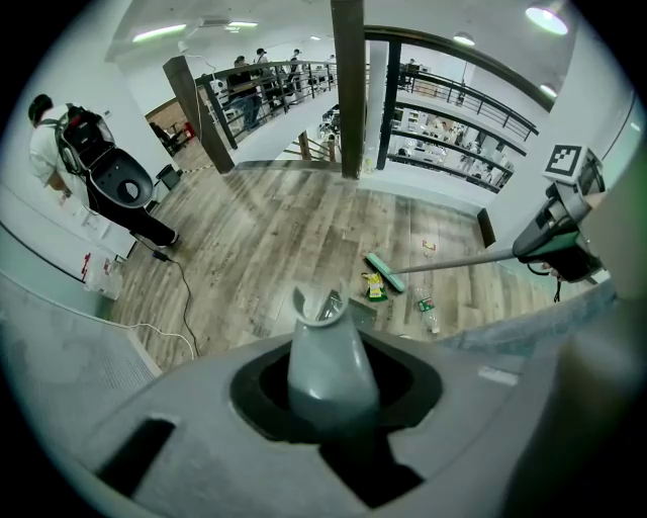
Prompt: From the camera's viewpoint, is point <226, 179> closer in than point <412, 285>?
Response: No.

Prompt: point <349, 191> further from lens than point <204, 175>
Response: No.

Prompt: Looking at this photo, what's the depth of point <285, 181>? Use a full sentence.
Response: The z-distance from the camera to point <285, 181> is 46.2 in.

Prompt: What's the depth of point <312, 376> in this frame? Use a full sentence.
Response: Along the camera's viewing axis, point <312, 376> is 2.7 in out.

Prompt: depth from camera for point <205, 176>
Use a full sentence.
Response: Point <205, 176> has a depth from the camera of 57.3 in.

